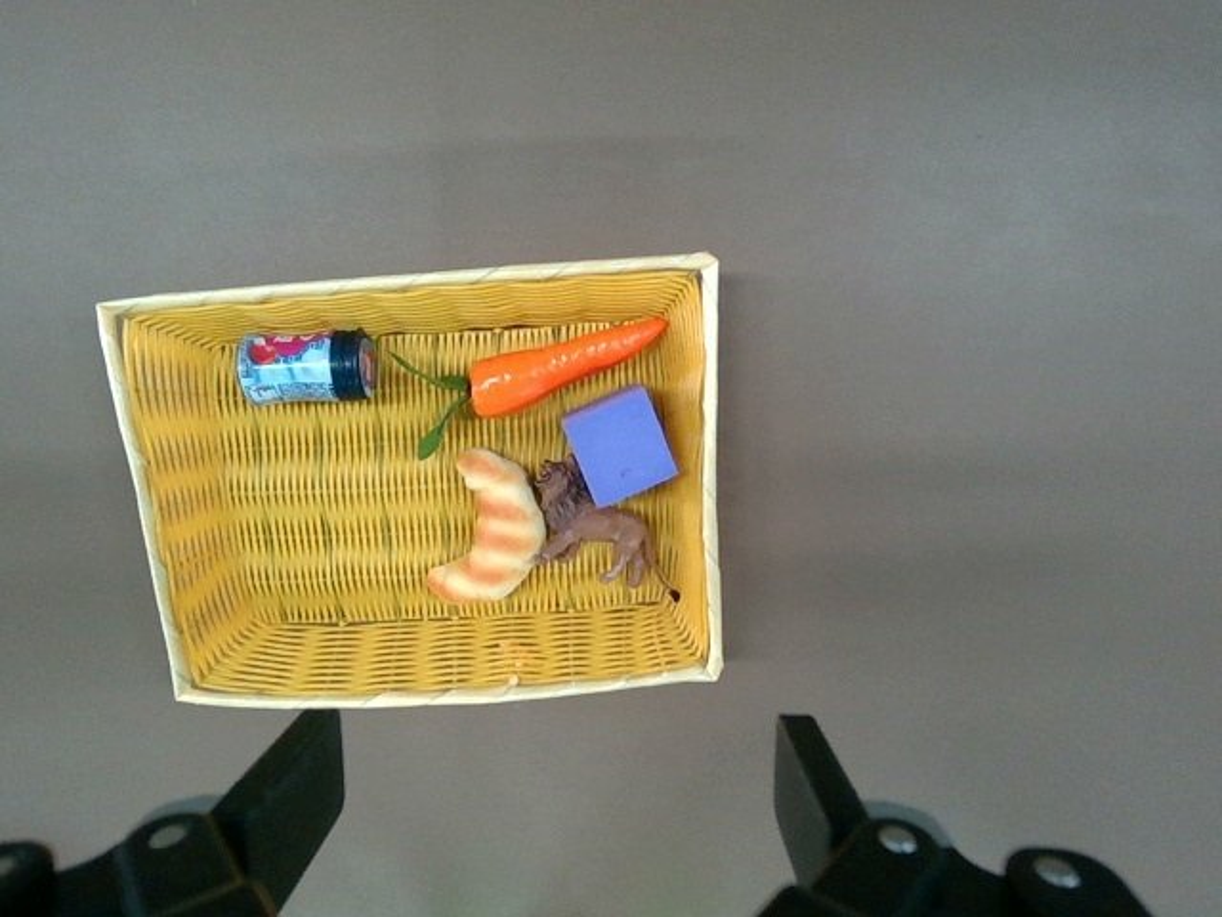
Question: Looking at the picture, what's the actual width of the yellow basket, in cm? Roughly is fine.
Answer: 38

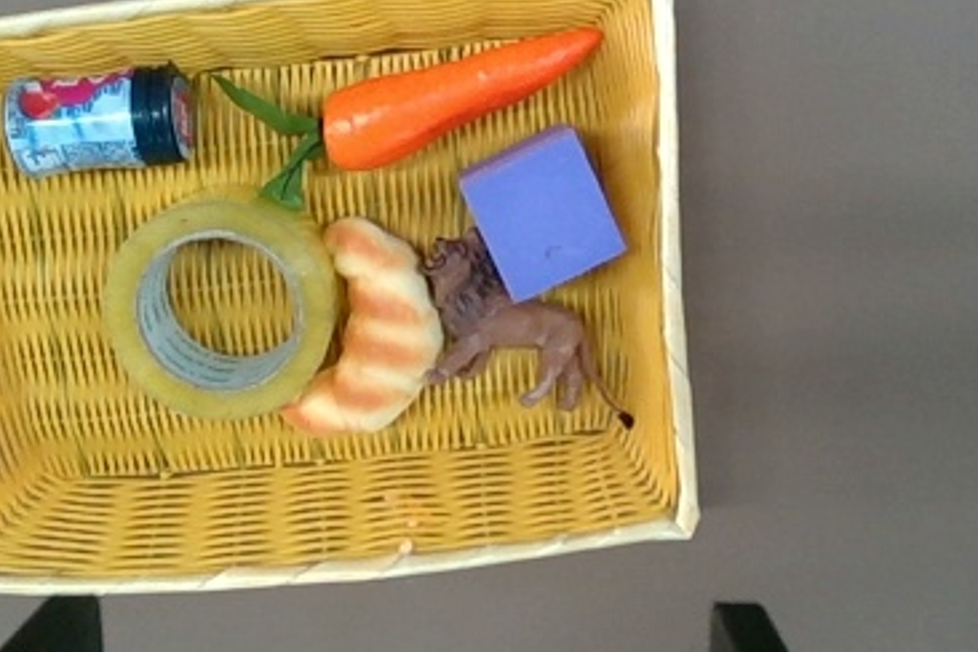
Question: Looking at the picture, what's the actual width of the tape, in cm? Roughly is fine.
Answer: 11

